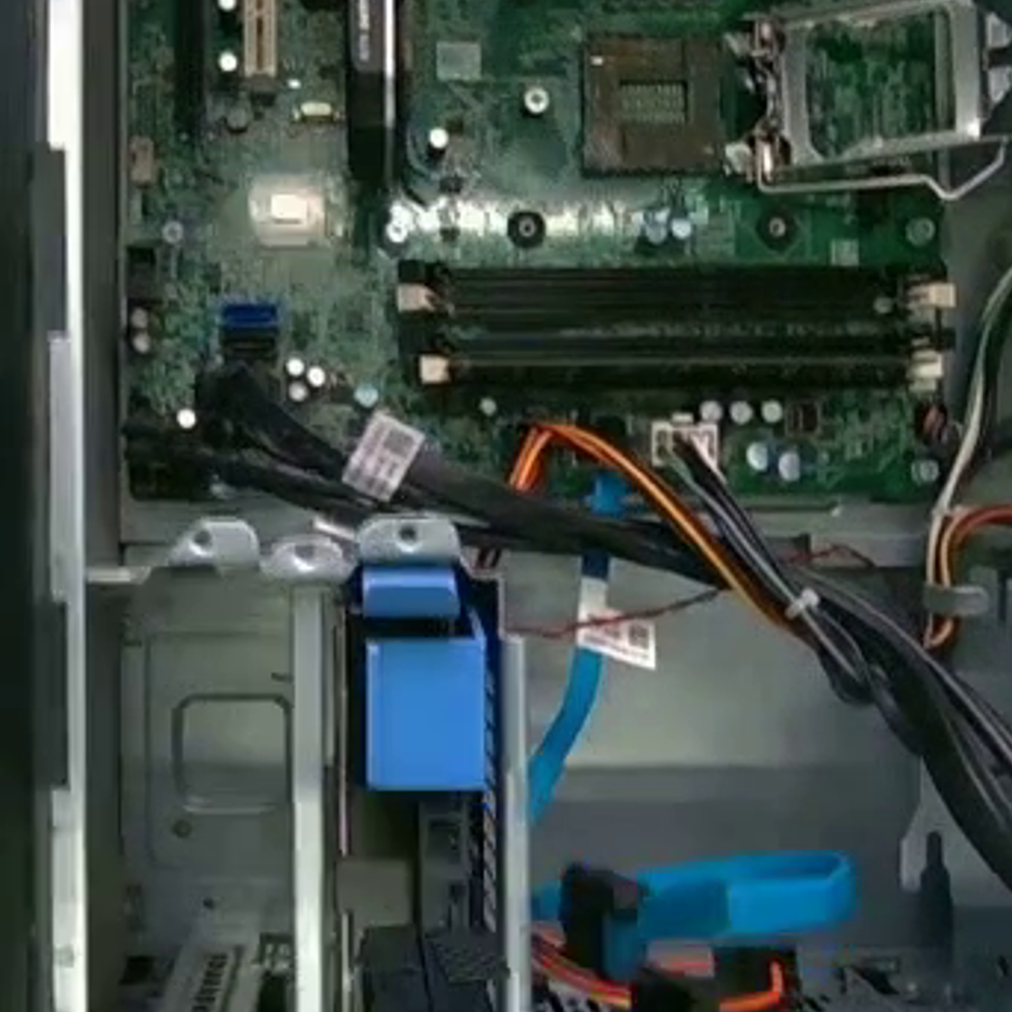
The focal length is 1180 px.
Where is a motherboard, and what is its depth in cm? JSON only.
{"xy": [449, 178], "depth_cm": 34.8}
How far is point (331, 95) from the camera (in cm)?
35.0
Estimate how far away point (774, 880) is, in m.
0.18
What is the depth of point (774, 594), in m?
0.29
